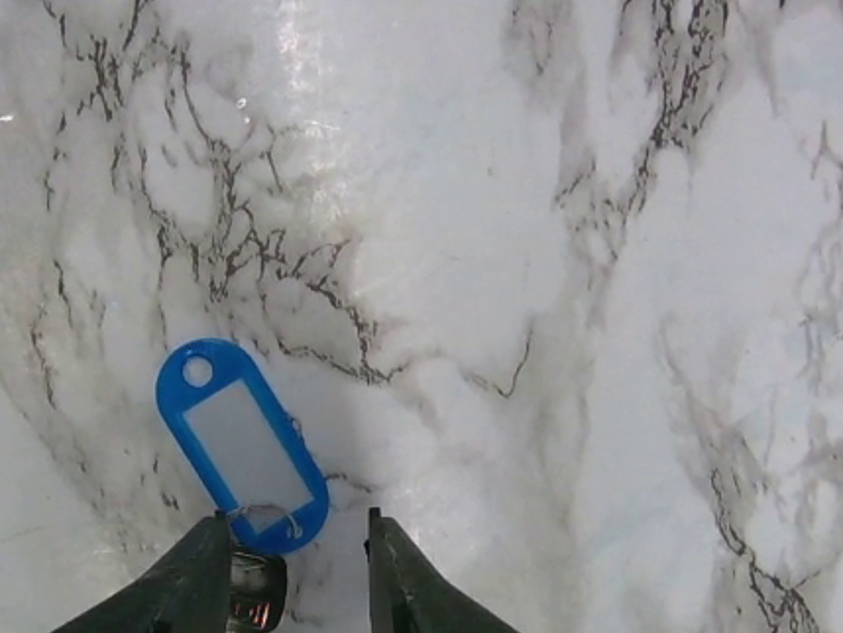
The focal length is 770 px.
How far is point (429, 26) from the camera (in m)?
0.154
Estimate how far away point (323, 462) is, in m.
0.166
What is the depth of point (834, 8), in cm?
15.8
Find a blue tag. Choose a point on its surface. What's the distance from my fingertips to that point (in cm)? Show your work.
Where the fingertips would meet: pixel (297, 535), depth: about 14.9 cm
Blue tag: pixel (238, 437), depth: about 16.4 cm
Ahead = object depth - fingertip depth = 16.4 - 14.9 = 1.5 cm
Right of the fingertips: about -1.3 cm
Down from the fingertips: about -1.9 cm
Total distance = sqrt(ahead^2 + right^2 + down^2) = sqrt(1.5^2 + (-1.3)^2 + (-1.9)^2) = 2.7 cm
